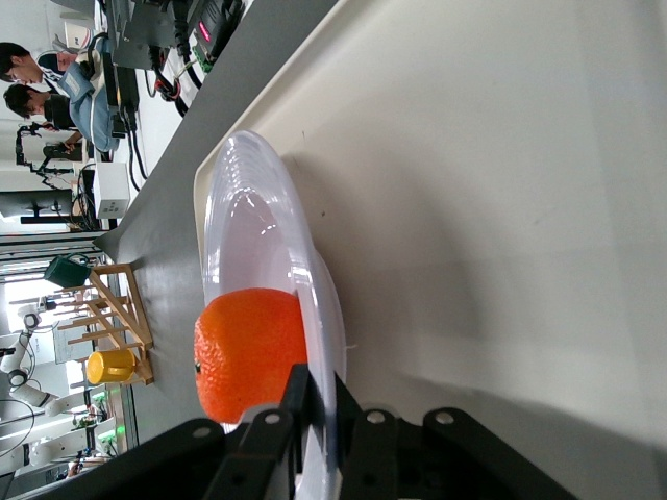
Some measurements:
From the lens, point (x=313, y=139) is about 21.8 centimetres away.
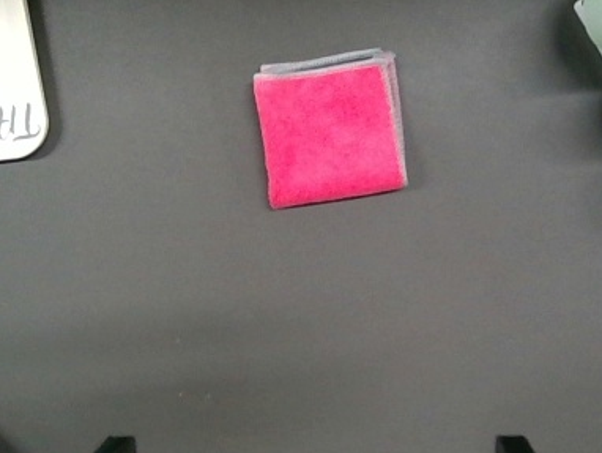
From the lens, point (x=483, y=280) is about 55.0 centimetres away.
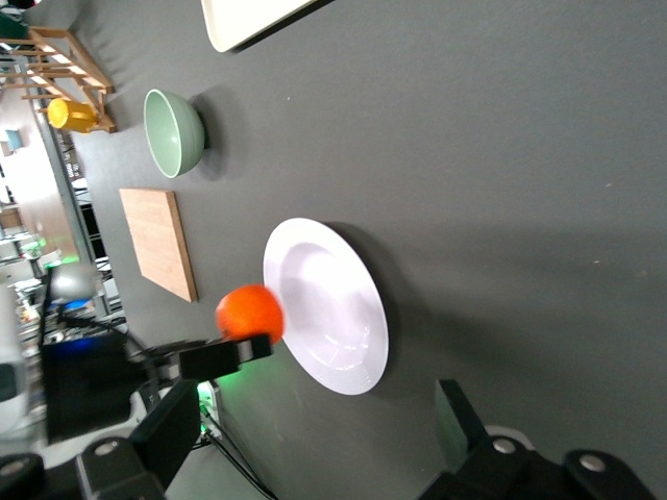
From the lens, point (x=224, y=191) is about 63.9 centimetres away.
